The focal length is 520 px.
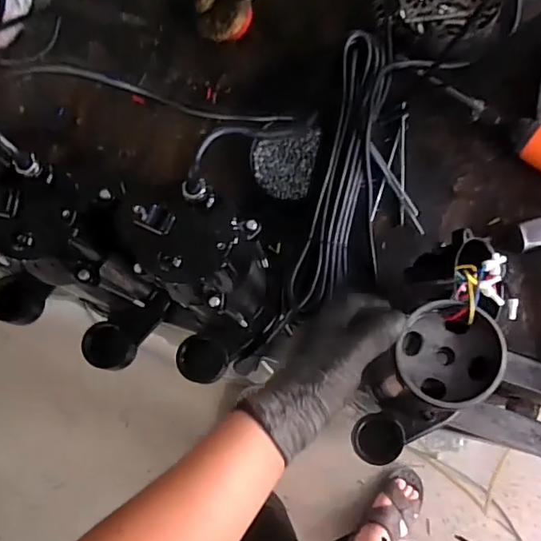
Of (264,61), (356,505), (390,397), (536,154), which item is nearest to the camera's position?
(390,397)

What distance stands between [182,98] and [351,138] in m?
0.239

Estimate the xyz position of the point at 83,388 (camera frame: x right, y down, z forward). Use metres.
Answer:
(-0.503, 0.324, 1.400)

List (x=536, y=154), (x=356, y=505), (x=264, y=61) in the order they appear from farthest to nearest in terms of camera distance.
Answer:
(x=356, y=505), (x=264, y=61), (x=536, y=154)

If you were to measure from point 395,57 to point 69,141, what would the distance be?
421 millimetres

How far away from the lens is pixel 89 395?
1.402 m

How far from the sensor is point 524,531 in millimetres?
1237

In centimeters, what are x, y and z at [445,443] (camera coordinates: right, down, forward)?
(45.9, 45.4, 130.7)

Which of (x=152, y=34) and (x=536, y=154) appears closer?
(x=536, y=154)

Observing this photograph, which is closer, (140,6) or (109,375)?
(140,6)

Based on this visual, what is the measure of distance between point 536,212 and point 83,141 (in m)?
0.573

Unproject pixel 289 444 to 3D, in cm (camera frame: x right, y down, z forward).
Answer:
(1.4, 12.7, 36.5)

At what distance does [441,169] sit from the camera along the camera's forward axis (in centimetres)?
67.5

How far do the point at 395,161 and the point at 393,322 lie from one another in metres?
0.330

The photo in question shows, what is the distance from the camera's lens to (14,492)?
1.363 meters

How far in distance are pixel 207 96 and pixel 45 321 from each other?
2.900 ft

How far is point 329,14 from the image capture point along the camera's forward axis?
2.524 feet

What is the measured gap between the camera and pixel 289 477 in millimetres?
1319

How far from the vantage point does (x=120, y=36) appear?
29.81 inches

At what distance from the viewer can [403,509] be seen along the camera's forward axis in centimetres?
123.2

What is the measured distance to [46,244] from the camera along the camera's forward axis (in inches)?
17.85

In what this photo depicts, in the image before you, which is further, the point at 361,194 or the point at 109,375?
the point at 109,375

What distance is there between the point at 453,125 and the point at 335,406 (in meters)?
0.452
